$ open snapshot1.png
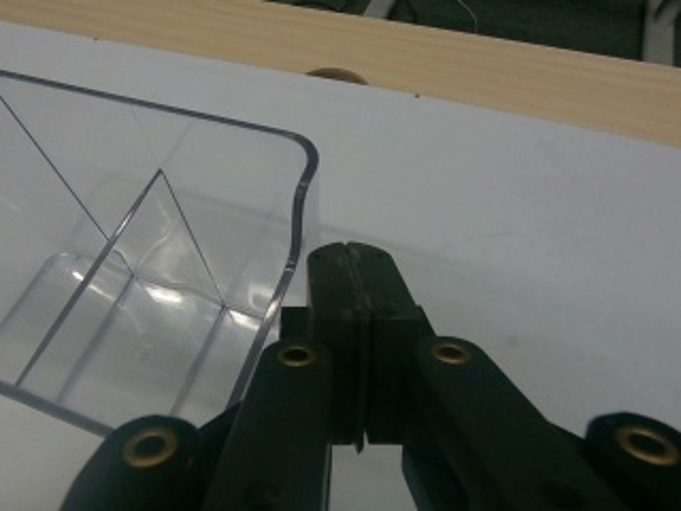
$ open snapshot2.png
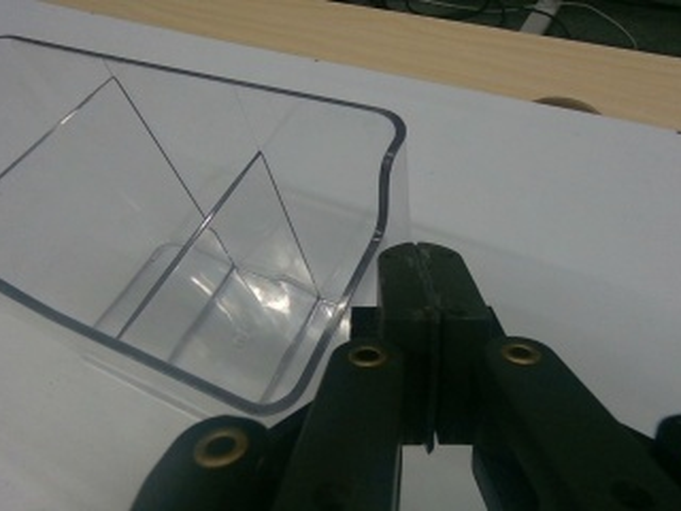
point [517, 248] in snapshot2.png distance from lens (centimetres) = 19.0
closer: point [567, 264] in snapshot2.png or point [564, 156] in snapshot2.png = point [567, 264] in snapshot2.png
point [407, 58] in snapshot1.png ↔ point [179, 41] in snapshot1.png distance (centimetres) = 15.4
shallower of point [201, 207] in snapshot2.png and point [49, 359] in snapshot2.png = point [49, 359] in snapshot2.png
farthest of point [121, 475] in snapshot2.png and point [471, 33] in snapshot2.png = point [471, 33] in snapshot2.png
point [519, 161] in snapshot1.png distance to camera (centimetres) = 22.5
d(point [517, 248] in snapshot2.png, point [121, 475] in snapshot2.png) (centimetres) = 17.2
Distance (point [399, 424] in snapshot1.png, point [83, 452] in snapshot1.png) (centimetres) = 12.9
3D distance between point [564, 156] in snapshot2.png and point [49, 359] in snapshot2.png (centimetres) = 24.4
